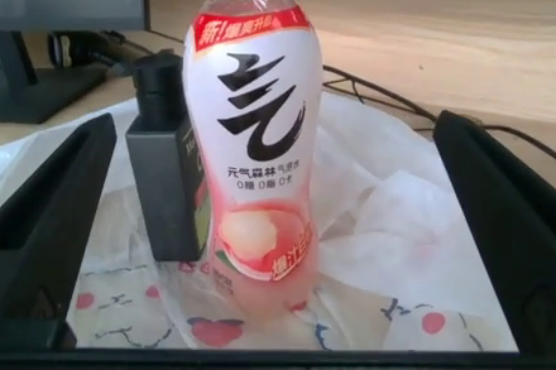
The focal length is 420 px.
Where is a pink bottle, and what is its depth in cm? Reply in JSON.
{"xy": [253, 53], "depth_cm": 16.7}
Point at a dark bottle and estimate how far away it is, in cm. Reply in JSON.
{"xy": [161, 138], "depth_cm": 24.6}
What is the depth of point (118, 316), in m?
0.253
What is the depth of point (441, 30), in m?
0.454
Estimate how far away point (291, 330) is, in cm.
23.4
